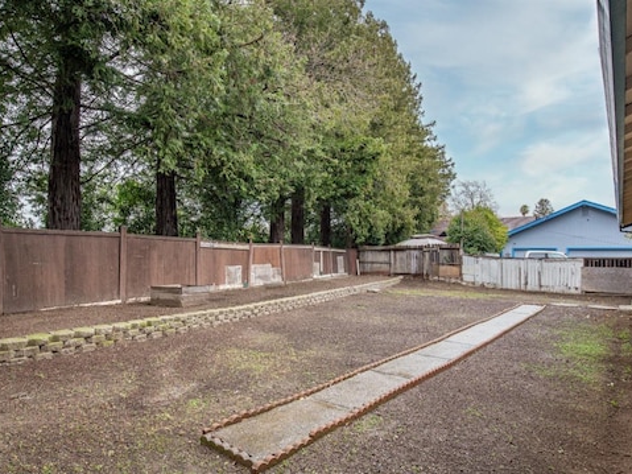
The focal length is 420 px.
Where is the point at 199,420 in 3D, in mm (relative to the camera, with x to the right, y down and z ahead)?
(-945, 1493, 3381)

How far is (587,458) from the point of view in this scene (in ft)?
9.45

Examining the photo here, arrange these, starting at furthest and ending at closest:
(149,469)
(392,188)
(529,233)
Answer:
1. (529,233)
2. (392,188)
3. (149,469)

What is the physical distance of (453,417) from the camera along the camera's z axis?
3.58 m

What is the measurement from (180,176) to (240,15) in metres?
6.27

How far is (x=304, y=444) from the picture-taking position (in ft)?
9.65

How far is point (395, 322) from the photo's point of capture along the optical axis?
838cm

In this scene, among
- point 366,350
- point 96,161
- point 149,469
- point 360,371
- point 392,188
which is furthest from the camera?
point 392,188

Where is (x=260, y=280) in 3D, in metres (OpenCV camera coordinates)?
(-1.77, 1.39, 13.30)

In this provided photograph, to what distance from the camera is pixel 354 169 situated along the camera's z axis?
54.2ft

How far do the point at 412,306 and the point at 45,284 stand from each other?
8093 millimetres

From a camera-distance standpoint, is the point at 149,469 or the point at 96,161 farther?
the point at 96,161

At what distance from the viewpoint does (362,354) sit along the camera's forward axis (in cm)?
574

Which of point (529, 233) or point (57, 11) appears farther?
point (529, 233)

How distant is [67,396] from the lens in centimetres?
376

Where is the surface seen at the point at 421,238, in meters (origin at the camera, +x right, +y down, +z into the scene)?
(5.95, 0.08, 23.52)

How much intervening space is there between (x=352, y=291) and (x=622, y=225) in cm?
781

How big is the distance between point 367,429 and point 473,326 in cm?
535

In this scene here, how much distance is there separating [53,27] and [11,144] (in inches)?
192

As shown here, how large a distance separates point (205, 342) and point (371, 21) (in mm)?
19977

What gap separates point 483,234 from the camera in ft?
75.9

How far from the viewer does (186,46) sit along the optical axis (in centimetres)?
679

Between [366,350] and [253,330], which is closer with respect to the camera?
[366,350]
